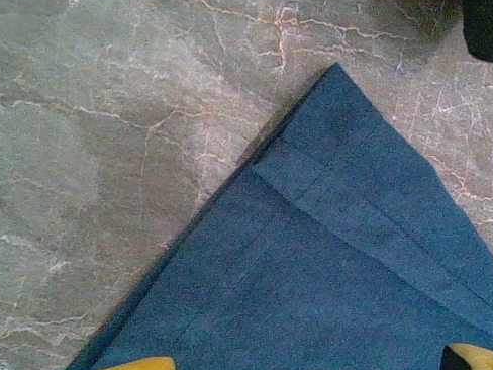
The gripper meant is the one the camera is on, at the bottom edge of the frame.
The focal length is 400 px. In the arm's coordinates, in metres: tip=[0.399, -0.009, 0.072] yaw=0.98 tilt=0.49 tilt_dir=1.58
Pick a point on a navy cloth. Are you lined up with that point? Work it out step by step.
Navy cloth: pixel (305, 307)
Where the gripper would land: (245, 288)
Error right in the picture ≈ 0.024 m
Error up in the picture ≈ -0.012 m
Picture right, in the arm's axes = (cos(yaw), sin(yaw)) = (cos(0.98), sin(0.98)) = (0.557, 0.830)
Picture up, in the arm's axes = (-sin(yaw), cos(yaw)) = (-0.830, 0.557)
Move = error right × picture right + error up × picture up = 0.024 × (0.557, 0.830) + (-0.012) × (-0.830, 0.557) = (0.023, 0.013) m
New position = tip + move = (0.399, -0.009) + (0.023, 0.013) = (0.422, 0.004) m
Length of the move = √(0.023² + 0.013²) = 0.026 m
Lined up (within 0.02 m)? 0.026 ≥ 0.02, so no
